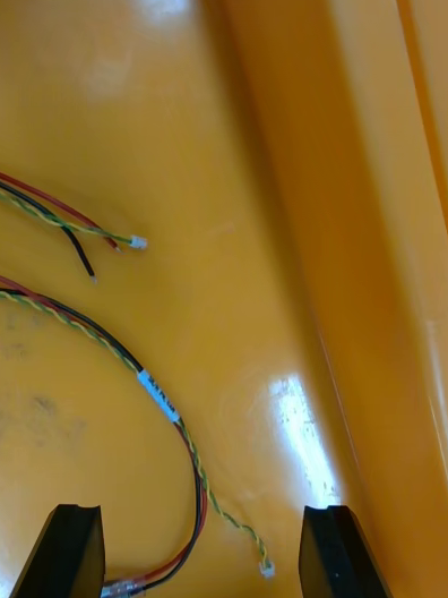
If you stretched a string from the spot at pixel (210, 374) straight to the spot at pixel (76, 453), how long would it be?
~61mm

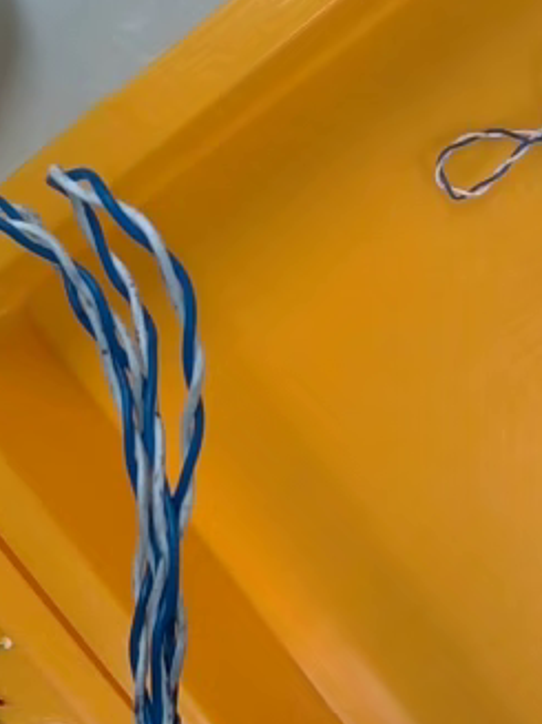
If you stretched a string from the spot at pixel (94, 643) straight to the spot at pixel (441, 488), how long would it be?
~118mm

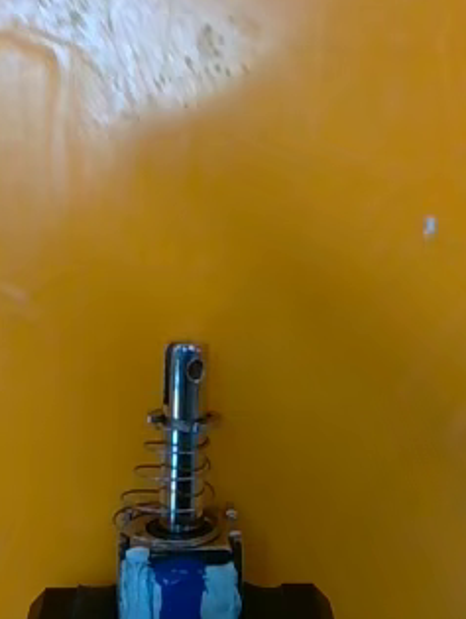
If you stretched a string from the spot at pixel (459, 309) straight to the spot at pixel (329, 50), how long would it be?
~39mm

